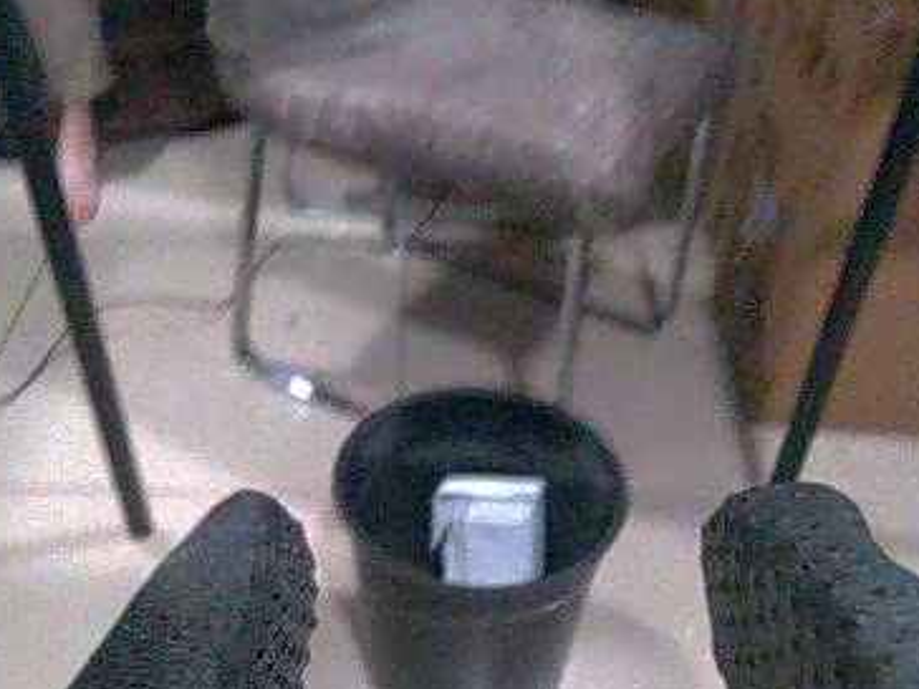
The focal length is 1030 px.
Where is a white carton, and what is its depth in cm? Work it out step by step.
Position in the image: (488, 531)
Edge pixels: (430, 531), (546, 531)
Span in pixels = 546 - 430 = 116 px
Physical span ≈ 11.4 cm
Distance from the camera = focal length · physical span / span in pixels = 1030 · 11.4 / 116 = 101.2 cm
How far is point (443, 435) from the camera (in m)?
0.99
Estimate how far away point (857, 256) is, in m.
0.95
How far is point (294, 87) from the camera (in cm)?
106.3
